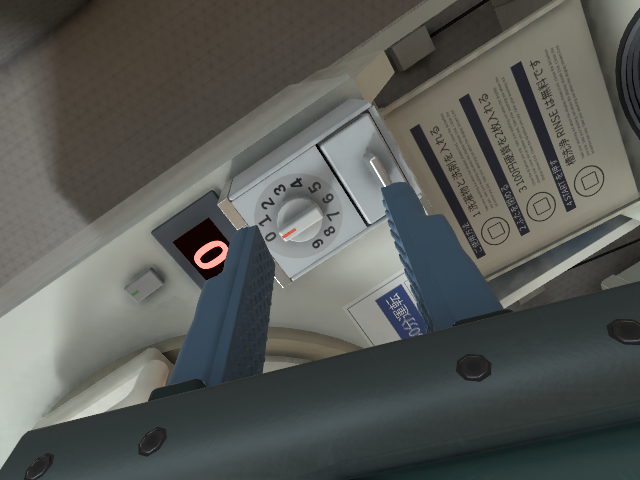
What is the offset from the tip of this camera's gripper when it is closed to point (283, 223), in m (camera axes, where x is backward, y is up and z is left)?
(-0.096, 0.006, 0.025)

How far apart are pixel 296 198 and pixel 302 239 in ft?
0.088

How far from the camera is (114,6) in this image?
86.1 cm

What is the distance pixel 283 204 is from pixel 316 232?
0.090 feet

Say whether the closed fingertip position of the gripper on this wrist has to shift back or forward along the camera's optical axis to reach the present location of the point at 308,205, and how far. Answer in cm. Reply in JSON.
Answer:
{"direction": "forward", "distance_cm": 9.4}

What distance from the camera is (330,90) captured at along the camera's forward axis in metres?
0.286

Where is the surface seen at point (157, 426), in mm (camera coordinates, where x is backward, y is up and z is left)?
(-66, -30, 27)

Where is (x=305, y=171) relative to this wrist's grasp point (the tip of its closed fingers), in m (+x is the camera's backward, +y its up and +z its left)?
(-0.094, 0.038, 0.011)

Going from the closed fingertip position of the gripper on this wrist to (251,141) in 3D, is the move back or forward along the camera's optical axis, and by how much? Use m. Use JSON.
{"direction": "forward", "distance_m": 0.141}

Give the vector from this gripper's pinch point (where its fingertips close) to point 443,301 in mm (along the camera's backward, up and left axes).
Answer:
(66, -18, -25)

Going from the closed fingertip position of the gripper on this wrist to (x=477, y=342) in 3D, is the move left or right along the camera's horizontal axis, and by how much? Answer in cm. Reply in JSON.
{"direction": "right", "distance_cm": 2.1}

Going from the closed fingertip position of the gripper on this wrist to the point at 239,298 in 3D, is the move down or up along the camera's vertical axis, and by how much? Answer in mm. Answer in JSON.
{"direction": "down", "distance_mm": 21}

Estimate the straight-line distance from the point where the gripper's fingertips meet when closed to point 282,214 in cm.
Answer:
9.8

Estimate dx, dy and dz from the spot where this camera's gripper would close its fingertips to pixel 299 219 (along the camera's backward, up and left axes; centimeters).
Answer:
(-8.8, 0.8, 1.4)

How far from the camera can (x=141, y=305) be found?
322 millimetres

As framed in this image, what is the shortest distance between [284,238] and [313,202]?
2.8cm

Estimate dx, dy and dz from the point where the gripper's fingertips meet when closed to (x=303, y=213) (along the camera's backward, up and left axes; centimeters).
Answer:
(-9.0, 1.1, 1.2)

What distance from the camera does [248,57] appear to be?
3.058ft

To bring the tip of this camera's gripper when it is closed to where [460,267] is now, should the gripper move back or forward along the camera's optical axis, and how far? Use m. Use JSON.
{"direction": "back", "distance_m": 0.059}

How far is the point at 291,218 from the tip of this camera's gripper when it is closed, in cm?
9.8
